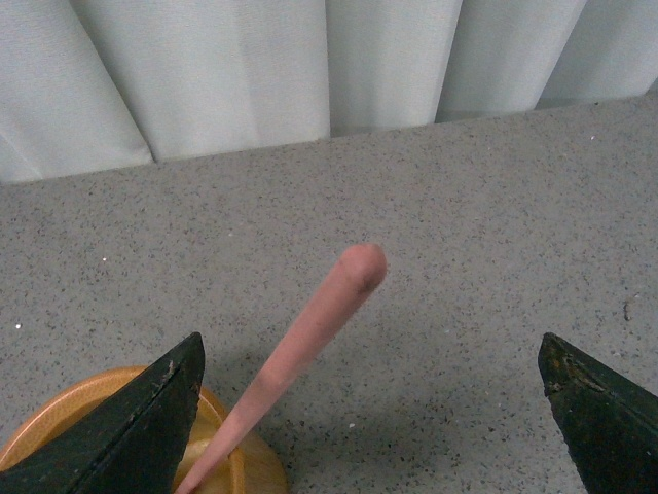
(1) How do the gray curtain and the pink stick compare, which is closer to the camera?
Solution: It's the pink stick.
